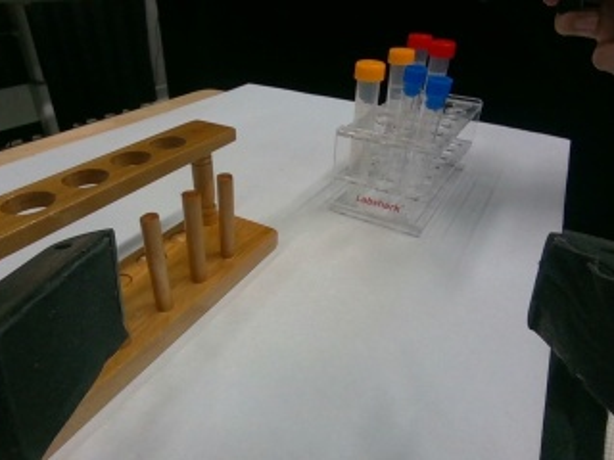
Please tell me the depth of pixel (511,179) as seen from the camera. Use cm. Leave out the unit.

43.0

If I'm looking through this camera, how far away is pixel (526,250) (cm)? Leave out the unit.

32.0

depth of pixel (350,290)
Use cm. Leave out the unit.

27.3

Please estimate how far pixel (41,142) lies from pixel (526,250). Use cm. Leave out the unit.

56.5

What's the 3D distance pixel (377,142) to pixel (511,179) (cm)? Leave out the unit.

19.3

How far is pixel (256,106) from me, looking through this camera (cm)? Leave out the unit.

62.3

Find the distance between pixel (41,142) and the camera. Use cm. Leave out the unit.

52.3

More than 30 cm between the camera and pixel (327,119)?

Yes.

